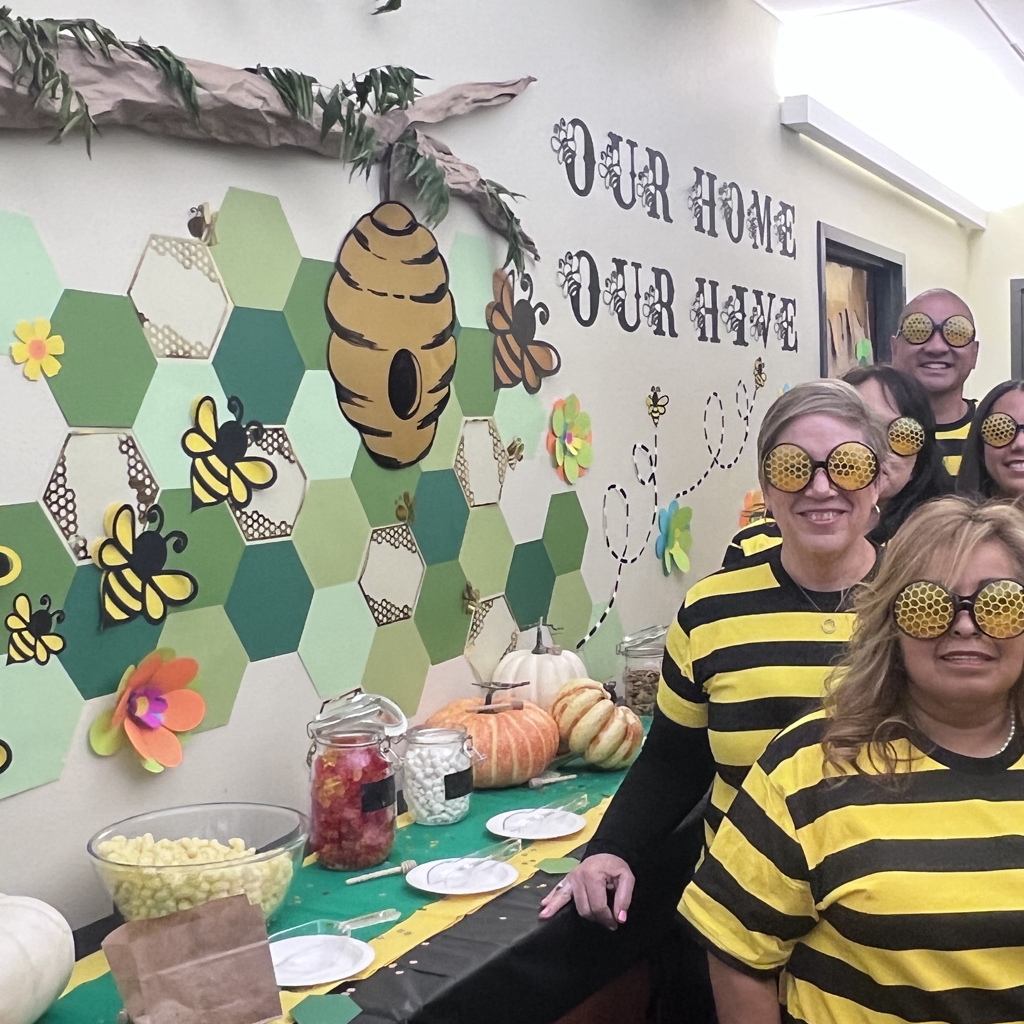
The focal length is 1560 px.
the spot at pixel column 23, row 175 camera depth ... 1.89 metres
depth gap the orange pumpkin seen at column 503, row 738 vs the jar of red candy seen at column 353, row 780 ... 0.35 metres
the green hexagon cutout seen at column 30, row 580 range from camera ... 1.90 metres
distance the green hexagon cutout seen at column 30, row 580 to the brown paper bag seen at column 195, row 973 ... 0.54 metres
